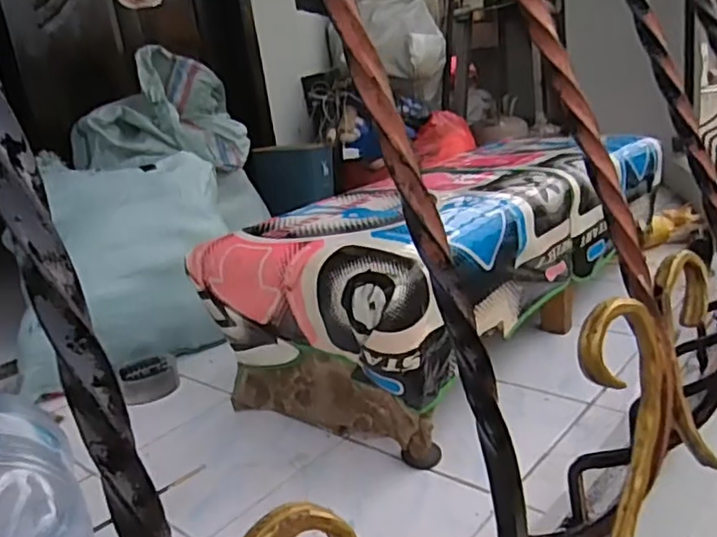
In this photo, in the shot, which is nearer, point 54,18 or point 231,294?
point 231,294

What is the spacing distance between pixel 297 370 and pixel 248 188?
1043 mm

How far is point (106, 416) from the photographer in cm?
16.5

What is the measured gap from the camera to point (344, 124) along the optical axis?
93.34 inches

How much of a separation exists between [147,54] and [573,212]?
1.322 metres

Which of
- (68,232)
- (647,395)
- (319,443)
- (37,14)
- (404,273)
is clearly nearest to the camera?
(647,395)

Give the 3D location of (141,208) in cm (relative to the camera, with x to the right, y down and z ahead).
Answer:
(-46.5, -12.9, 135.5)

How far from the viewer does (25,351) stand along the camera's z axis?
4.234 ft

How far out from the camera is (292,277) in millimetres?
927

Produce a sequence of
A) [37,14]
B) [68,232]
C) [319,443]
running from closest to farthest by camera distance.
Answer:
[319,443] < [68,232] < [37,14]

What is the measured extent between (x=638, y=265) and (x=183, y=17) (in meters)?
2.130

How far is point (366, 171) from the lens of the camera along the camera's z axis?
2.315m

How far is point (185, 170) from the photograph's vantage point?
1.503 metres

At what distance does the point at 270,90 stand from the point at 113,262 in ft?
4.109

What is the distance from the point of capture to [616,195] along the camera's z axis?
0.327m

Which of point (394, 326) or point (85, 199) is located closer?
point (394, 326)

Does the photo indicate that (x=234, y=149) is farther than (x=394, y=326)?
Yes

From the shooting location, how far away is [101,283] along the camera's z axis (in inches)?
51.72

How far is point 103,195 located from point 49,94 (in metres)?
0.748

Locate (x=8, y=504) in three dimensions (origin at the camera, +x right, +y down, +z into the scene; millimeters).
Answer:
(-366, 247, 659)

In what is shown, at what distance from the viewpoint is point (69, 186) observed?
1.414m

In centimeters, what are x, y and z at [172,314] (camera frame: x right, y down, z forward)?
(-41.8, 10.4, 142.2)

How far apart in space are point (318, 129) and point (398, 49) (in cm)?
46.8
